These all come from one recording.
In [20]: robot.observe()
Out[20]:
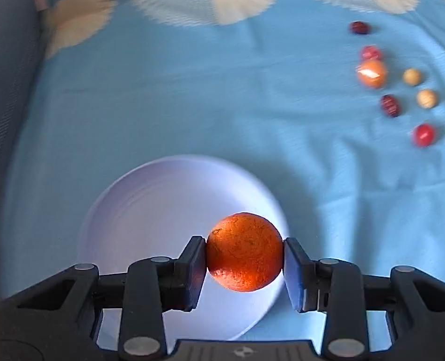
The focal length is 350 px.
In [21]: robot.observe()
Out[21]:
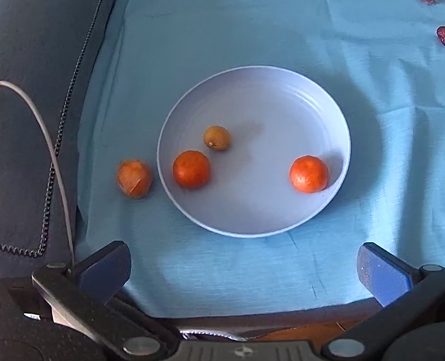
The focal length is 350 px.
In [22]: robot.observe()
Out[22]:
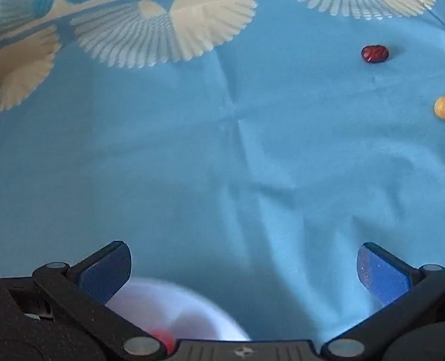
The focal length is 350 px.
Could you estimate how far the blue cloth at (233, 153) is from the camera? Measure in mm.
About 325 millimetres.
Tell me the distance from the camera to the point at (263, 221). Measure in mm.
About 287 millimetres.
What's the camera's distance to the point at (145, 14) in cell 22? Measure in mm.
About 439 millimetres.
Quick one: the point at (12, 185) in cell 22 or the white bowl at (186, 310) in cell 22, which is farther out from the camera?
The point at (12, 185) in cell 22.
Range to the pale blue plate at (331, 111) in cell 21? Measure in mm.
About 348 millimetres.
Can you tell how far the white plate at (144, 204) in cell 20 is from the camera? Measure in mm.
About 353 millimetres.
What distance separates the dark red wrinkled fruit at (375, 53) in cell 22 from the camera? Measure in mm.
About 342 millimetres.
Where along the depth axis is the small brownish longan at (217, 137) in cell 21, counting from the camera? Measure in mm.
About 360 millimetres.
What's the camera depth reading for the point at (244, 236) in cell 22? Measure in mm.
About 284 millimetres.
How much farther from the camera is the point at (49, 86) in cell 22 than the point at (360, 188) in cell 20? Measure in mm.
60 millimetres.
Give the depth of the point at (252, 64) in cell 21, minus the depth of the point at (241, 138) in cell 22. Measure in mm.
87 millimetres.
